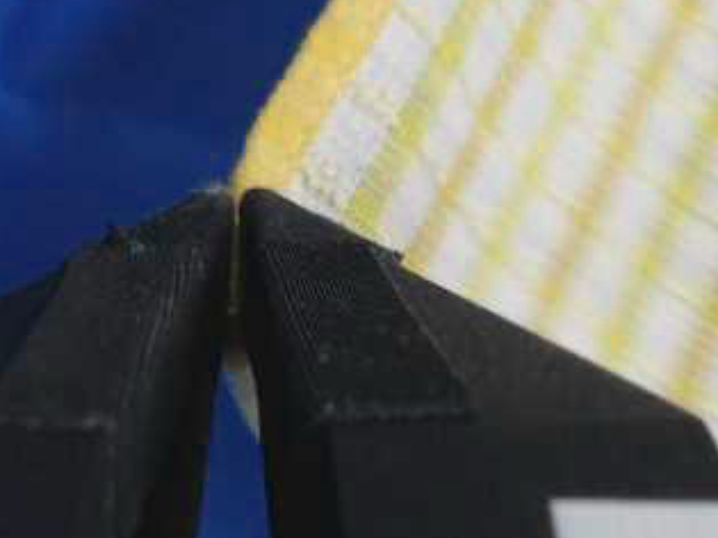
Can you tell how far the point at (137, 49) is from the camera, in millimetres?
about 230 millimetres
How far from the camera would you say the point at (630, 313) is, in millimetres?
about 217 millimetres
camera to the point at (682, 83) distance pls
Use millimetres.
about 229 millimetres
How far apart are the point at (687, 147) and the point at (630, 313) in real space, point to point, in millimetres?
about 29 millimetres
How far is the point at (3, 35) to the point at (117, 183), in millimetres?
about 32 millimetres
